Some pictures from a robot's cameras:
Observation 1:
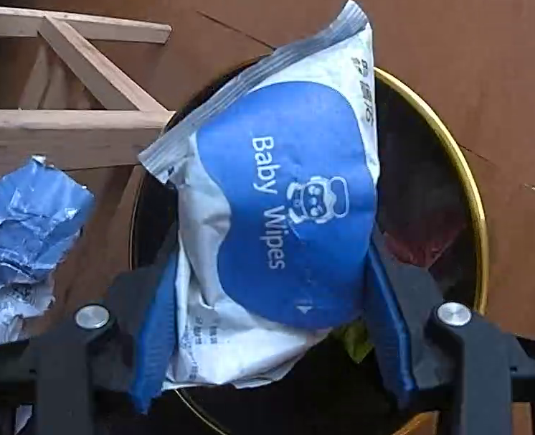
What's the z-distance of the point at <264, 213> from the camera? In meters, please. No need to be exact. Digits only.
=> 0.10
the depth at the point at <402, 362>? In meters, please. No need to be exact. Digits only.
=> 0.08
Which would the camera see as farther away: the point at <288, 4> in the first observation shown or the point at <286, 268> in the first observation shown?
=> point at <288, 4> in the first observation shown
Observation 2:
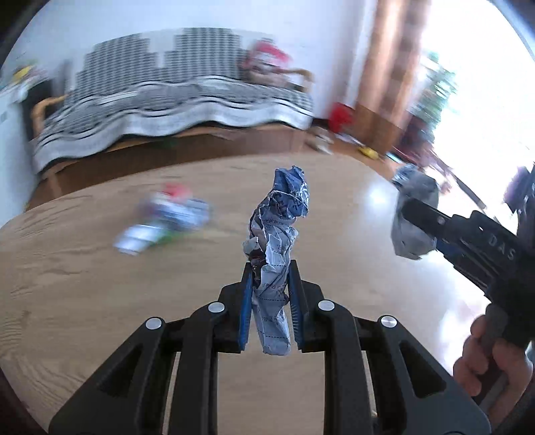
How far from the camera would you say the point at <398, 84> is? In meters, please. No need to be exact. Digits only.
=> 1.38
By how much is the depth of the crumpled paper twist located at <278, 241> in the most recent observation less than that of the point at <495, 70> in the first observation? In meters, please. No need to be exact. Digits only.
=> 0.27
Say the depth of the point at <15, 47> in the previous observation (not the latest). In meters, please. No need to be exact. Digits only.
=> 1.21
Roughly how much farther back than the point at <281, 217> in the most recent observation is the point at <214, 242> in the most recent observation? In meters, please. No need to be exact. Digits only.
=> 0.16
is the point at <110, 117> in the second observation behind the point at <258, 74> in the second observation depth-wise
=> No.
